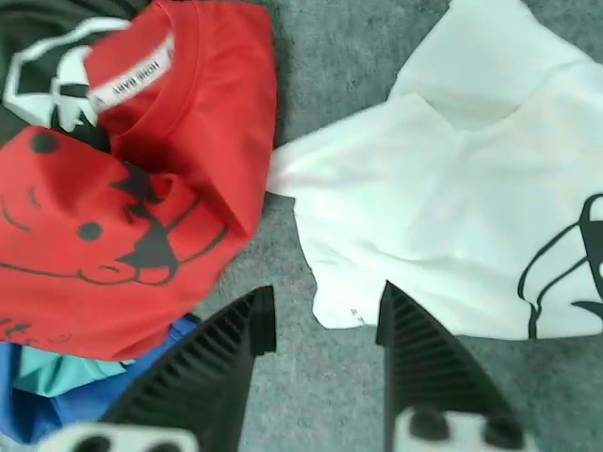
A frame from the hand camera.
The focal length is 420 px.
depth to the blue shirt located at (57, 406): 0.267m
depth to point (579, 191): 0.244m
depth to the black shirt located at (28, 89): 0.223m
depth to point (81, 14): 0.231m
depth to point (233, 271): 0.269m
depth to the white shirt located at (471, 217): 0.252m
